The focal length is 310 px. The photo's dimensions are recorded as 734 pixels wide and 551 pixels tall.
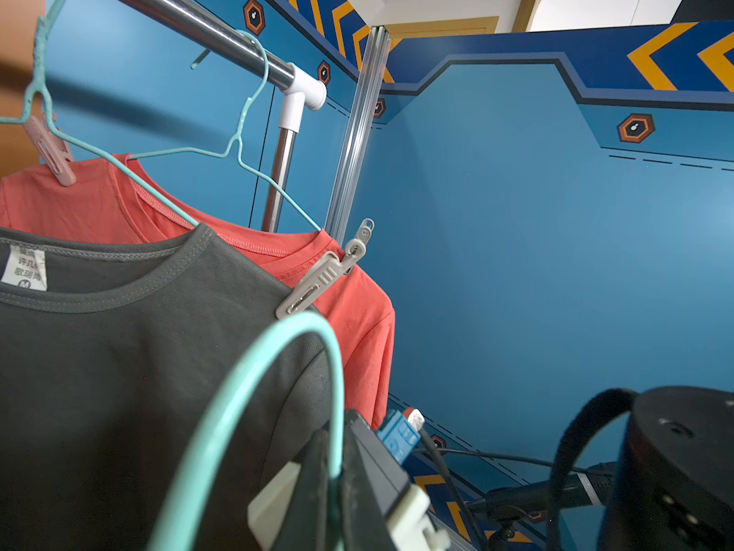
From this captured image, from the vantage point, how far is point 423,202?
0.722 meters

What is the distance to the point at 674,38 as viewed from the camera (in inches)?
20.31

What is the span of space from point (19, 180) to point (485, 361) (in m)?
0.751

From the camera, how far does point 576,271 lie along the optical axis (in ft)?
1.946

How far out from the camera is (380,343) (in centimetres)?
32.5

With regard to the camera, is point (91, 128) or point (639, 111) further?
point (639, 111)

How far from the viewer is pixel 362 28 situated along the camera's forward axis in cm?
69.8

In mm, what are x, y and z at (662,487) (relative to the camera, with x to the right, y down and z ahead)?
(83, 56, 98)

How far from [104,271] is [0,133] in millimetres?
268

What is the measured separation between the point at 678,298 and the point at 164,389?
705mm

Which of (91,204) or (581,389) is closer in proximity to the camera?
(91,204)

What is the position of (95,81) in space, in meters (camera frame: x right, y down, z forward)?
(-0.329, -0.219, 0.335)

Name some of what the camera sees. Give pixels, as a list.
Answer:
- mint-green wire hanger (295, 324)

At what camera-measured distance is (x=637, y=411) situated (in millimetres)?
110

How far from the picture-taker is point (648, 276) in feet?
1.793

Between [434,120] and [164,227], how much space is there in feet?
1.994

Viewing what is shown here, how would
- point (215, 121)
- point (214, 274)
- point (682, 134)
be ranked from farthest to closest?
point (682, 134), point (215, 121), point (214, 274)

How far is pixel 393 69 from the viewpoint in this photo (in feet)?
2.414
